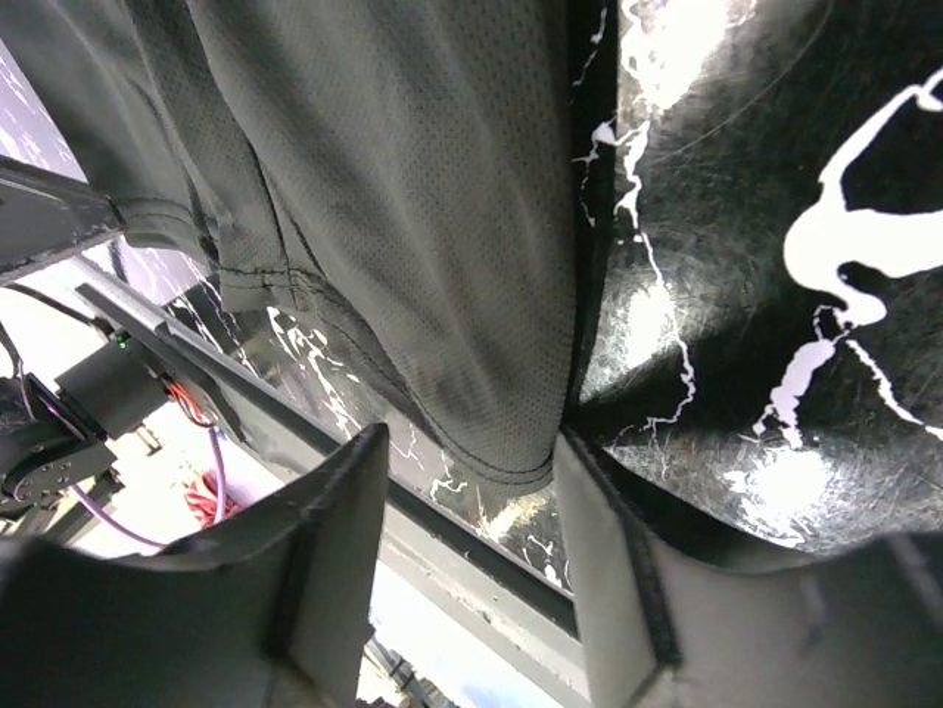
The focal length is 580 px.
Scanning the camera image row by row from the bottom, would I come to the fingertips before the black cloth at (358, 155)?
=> yes
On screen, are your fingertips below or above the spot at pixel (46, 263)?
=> below
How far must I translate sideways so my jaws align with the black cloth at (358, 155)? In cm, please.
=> left: 2.3 cm
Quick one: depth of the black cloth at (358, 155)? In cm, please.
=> around 12.0 cm
